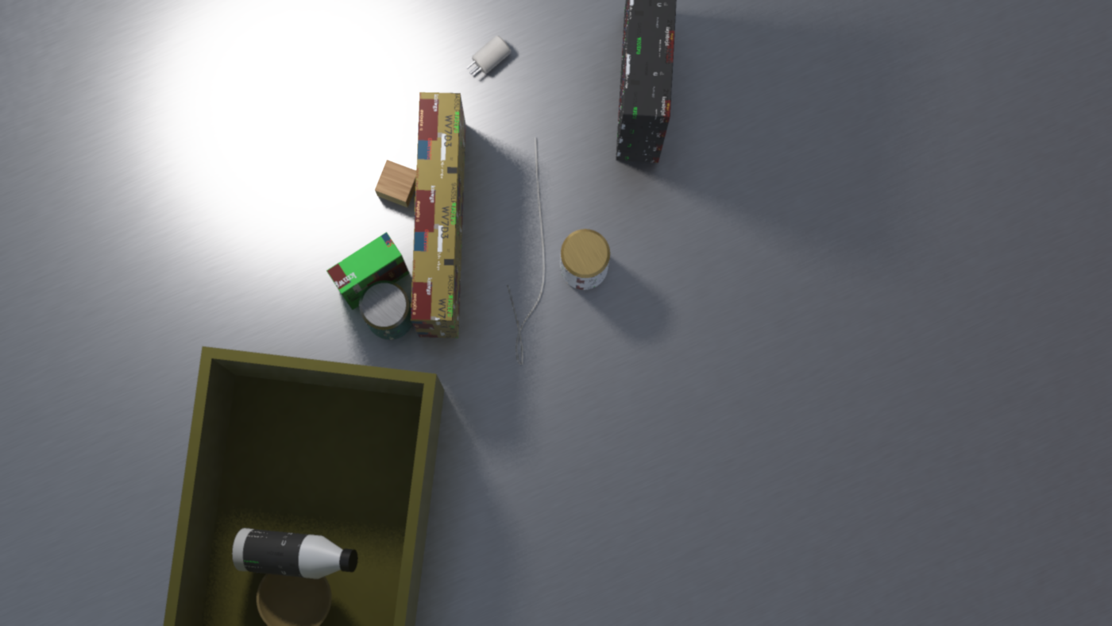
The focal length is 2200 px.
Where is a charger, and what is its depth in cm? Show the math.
Location: (489, 56)
Edges: (469, 73), (505, 42)
Size in the image = sqrt((505 - 469)**2 + (73 - 42)**2) = 48 px
Actual size ~ 6.7 cm
Distance = focal length * actual size / size in the image = 2200 * 6.7 / 48 = 307.1 cm
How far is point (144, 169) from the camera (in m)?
3.050
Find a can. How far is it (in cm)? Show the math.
Location: (584, 259)
Edges: (560, 259), (609, 259)
Size in the image = 609 - 560 = 49 px
Actual size ~ 6.5 cm
Distance = focal length * actual size / size in the image = 2200 * 6.5 / 49 = 291.8 cm
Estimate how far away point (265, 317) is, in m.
3.025
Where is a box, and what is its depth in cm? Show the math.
Location: (438, 215)
Edges: (434, 337), (442, 92)
Size in the image = sqrt((442 - 434)**2 + (337 - 92)**2) = 245 px
Actual size ~ 32.9 cm
Distance = focal length * actual size / size in the image = 2200 * 32.9 / 245 = 295.4 cm
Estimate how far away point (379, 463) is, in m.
2.997
